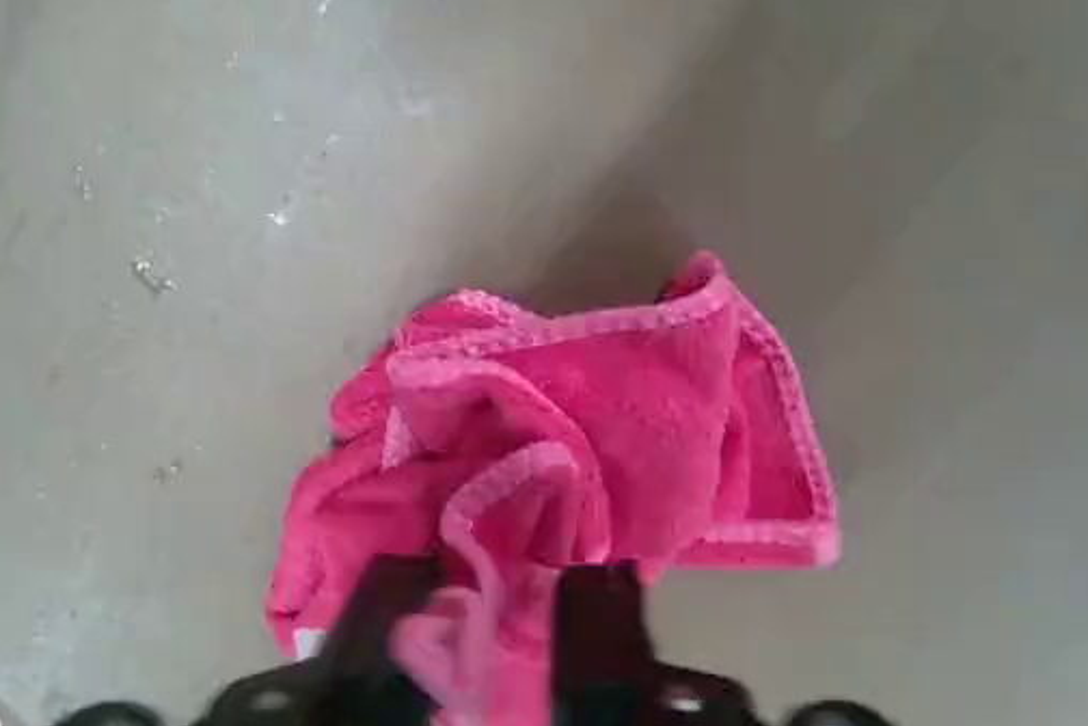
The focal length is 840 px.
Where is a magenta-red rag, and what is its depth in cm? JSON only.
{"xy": [519, 446], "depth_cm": 16.5}
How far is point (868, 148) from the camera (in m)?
0.179
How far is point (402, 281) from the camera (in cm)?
19.0
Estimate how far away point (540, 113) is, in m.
0.175
